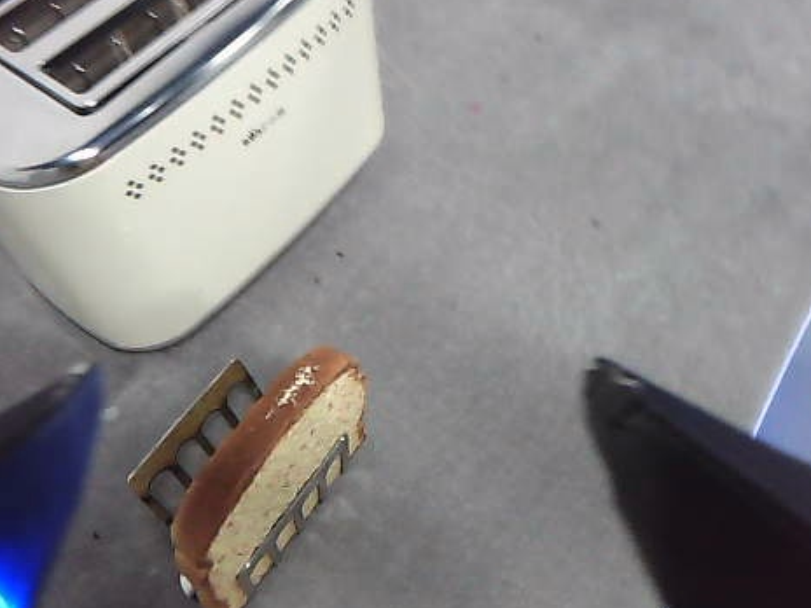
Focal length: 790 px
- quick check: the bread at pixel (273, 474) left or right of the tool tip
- Left.
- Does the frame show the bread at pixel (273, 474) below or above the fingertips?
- Below.
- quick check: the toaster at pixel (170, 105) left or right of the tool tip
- Left.
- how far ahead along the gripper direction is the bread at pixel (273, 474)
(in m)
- Approximately 0.149 m.
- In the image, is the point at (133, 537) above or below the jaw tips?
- Below.
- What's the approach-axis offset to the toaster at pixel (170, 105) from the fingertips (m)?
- Approximately 0.248 m.
